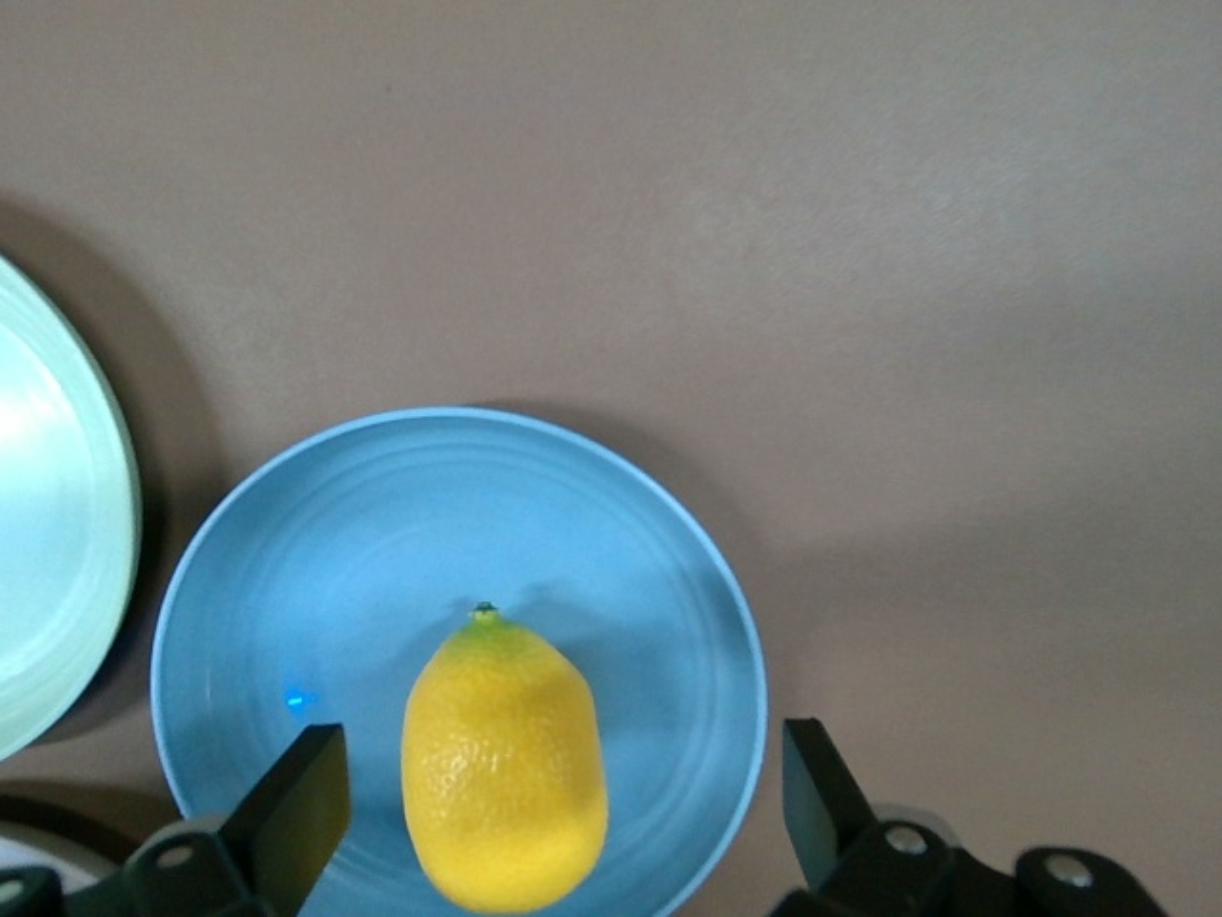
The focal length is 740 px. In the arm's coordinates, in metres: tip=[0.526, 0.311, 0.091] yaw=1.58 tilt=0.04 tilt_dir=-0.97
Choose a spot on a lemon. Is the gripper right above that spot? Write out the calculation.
Lemon: at (505, 767)
Spot straight below the gripper: (589, 602)
Offset right in the picture ~ -0.021 m
Offset up in the picture ~ -0.030 m
Picture right, in the arm's axes = (cos(yaw), sin(yaw)) = (cos(1.58), sin(1.58)) = (-0.009, 1.000)
Picture up, in the arm's axes = (-sin(yaw), cos(yaw)) = (-1.000, -0.009)
Move = offset right * picture right + offset up * picture up = -0.021 * (-0.009, 1.000) + (-0.030) * (-1.000, -0.009) = (0.030, -0.021) m
Target = tip + move = (0.526, 0.311) + (0.030, -0.021) = (0.556, 0.290) m
Length of the move = sqrt(0.030**2 + (-0.021)**2) = 0.037 m
Lined up (within 0.02 m)? 0.037 >= 0.02, so no
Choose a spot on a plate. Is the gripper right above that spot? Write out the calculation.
Plate: at (346, 574)
Spot straight below the gripper: (589, 602)
Offset right in the picture ~ -0.083 m
Offset up in the picture ~ 0.011 m
Picture right, in the arm's axes = (cos(yaw), sin(yaw)) = (cos(1.58), sin(1.58)) = (-0.009, 1.000)
Picture up, in the arm's axes = (-sin(yaw), cos(yaw)) = (-1.000, -0.009)
Move = offset right * picture right + offset up * picture up = -0.083 * (-0.009, 1.000) + 0.011 * (-1.000, -0.009) = (-0.010, -0.083) m
Target = tip + move = (0.526, 0.311) + (-0.010, -0.083) = (0.516, 0.228) m
Length of the move = sqrt((-0.010)**2 + (-0.083)**2) = 0.084 m
Lined up (within 0.02 m)? 0.084 >= 0.02, so no
